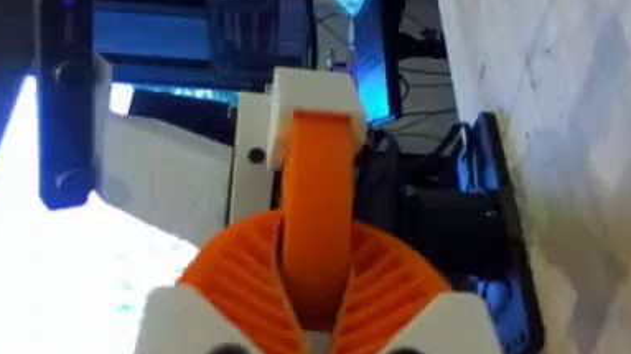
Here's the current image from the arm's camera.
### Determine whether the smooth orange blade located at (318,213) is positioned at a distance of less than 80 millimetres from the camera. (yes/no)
no

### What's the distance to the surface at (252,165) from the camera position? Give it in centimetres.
approx. 28.2 centimetres

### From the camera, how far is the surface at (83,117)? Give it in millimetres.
approx. 330 millimetres

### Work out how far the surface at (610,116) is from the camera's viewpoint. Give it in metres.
approx. 0.320 metres

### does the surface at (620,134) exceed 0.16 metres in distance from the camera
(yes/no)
yes

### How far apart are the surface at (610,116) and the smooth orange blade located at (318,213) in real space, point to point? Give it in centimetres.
approx. 23.7 centimetres

